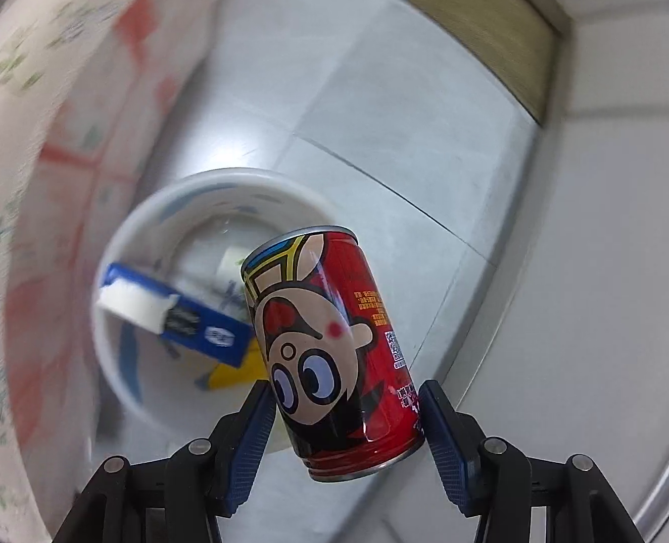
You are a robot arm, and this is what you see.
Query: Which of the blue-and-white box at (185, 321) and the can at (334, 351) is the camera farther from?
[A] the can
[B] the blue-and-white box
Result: B
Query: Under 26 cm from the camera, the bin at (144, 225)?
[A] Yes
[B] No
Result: A
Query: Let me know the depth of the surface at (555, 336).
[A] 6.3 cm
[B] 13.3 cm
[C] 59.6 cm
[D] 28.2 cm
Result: D
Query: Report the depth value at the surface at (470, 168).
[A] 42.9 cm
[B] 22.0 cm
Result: A
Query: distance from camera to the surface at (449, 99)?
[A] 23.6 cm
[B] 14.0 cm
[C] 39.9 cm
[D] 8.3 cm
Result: C
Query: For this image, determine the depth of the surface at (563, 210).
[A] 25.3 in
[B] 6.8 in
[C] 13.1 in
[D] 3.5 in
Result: C
